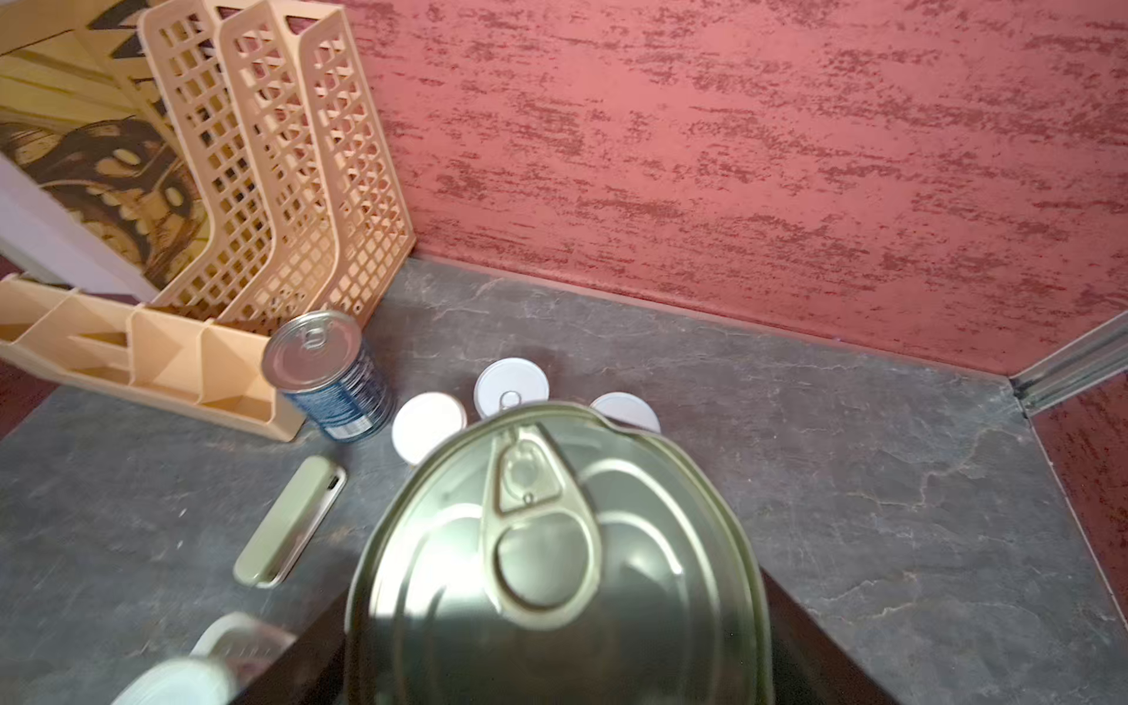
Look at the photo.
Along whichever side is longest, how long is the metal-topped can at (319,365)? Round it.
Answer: around 13 cm
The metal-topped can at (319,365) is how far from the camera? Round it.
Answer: around 36 cm
